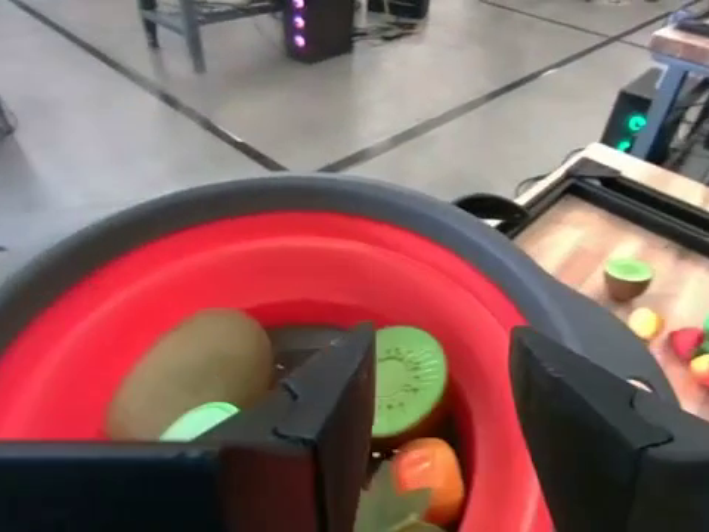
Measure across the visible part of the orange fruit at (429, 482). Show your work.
Real size ~ 2.3 cm
Opposite edges: (398, 490), (462, 474)
Size in the image = sqrt((462 - 398)**2 + (490 - 474)**2) = 66 px
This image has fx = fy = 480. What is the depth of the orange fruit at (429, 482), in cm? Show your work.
Distance = focal length * real size / size in the image = 480 * 2.3 / 66 = 16.7 cm
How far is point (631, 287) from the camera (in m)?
0.495
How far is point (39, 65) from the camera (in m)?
2.973
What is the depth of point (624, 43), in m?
4.263
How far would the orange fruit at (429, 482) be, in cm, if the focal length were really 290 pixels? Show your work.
Distance = focal length * real size / size in the image = 290 * 2.3 / 66 = 10.1 cm
